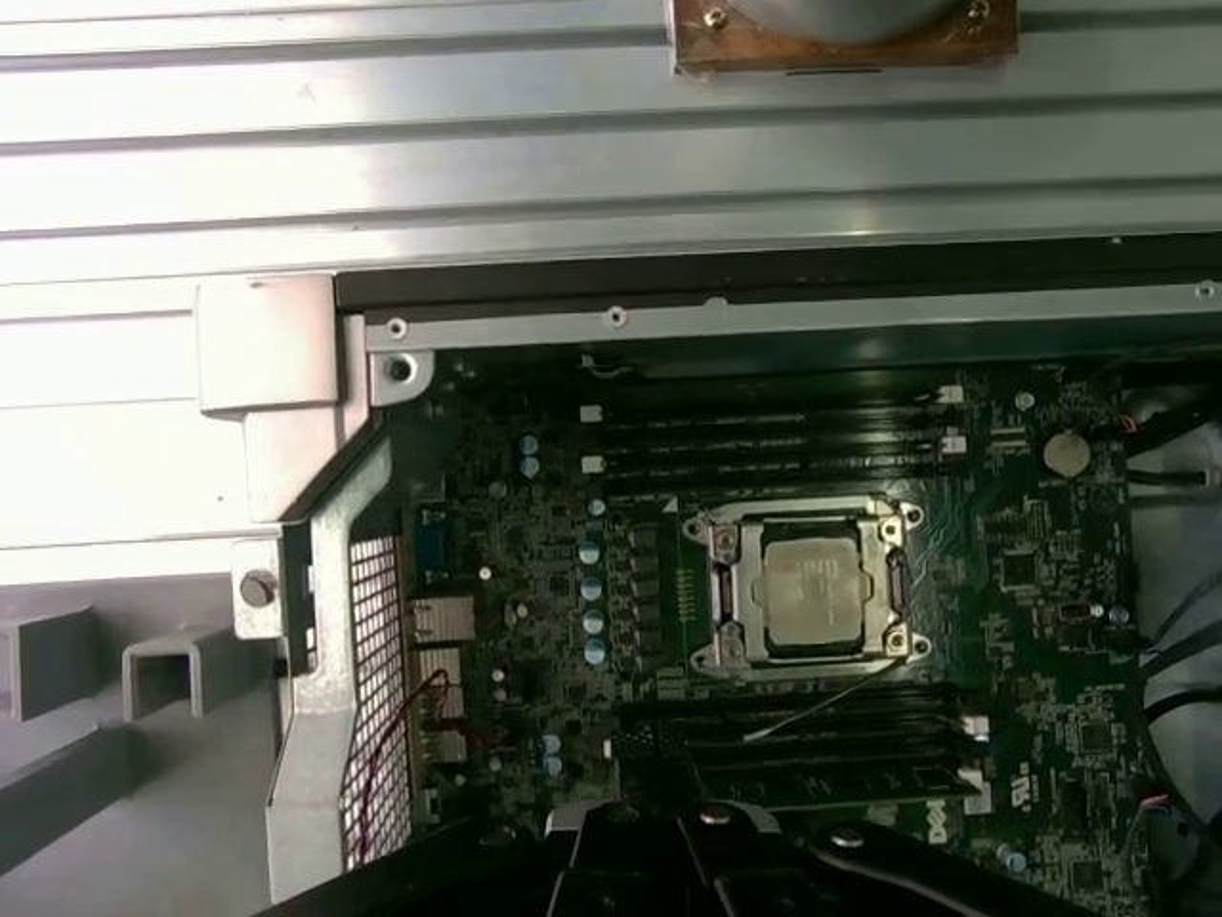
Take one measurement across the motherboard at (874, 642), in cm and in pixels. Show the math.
True span ~ 30.4 cm
Opposite edges: (411, 648), (1134, 639)
Apparent span = sqrt((1134 - 411)**2 + (648 - 639)**2) = 723 px
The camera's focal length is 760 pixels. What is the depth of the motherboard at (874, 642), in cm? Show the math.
Depth = focal length * true span / apparent span = 760 * 30.4 / 723 = 32.0 cm
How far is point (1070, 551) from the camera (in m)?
0.324
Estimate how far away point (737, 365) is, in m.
0.316
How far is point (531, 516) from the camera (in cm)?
31.9
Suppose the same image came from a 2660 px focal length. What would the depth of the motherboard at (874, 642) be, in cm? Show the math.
Depth = focal length * true span / apparent span = 2660 * 30.4 / 723 = 111.8 cm
